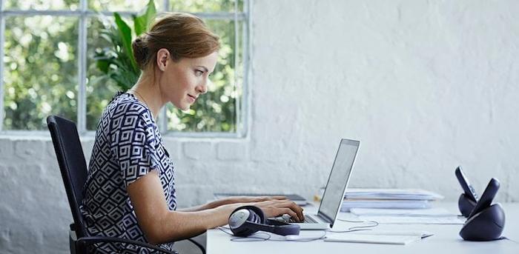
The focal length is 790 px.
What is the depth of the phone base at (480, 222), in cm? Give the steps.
Opposite edges: (461, 238), (504, 212)
Actual span across the view ~ 13.8 cm
Span in the image = sqrt((504 - 461)**2 + (238 - 212)**2) = 50 px
Distance = focal length * actual span / span in the image = 790 * 13.8 / 50 = 218.0 cm
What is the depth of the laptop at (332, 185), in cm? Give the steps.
Opposite edges: (358, 140), (307, 230)
Actual span across the view ~ 34.5 cm
Span in the image = sqrt((358 - 307)**2 + (230 - 140)**2) = 103 px
Distance = focal length * actual span / span in the image = 790 * 34.5 / 103 = 264.6 cm
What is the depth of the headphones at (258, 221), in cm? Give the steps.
Opposite edges: (229, 228), (299, 227)
Actual span across the view ~ 19.9 cm
Span in the image = sqrt((299 - 229)**2 + (228 - 227)**2) = 70 px
Distance = focal length * actual span / span in the image = 790 * 19.9 / 70 = 224.6 cm
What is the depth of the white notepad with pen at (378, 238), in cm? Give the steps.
Opposite edges: (326, 233), (432, 235)
Actual span across the view ~ 30.5 cm
Span in the image = sqrt((432 - 326)**2 + (235 - 233)**2) = 106 px
Distance = focal length * actual span / span in the image = 790 * 30.5 / 106 = 227.3 cm
